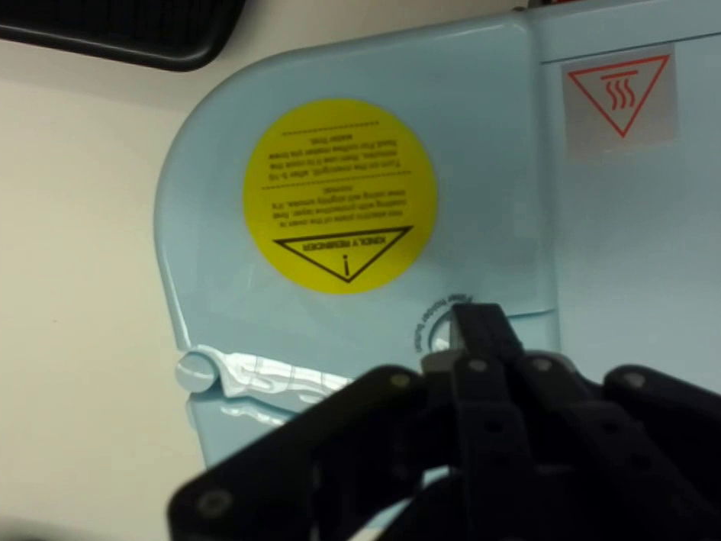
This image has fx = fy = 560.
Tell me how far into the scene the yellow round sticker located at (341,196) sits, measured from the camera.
18.4cm
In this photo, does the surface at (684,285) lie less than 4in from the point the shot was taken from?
no
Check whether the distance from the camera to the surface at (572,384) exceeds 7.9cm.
yes
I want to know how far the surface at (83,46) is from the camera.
36.3cm
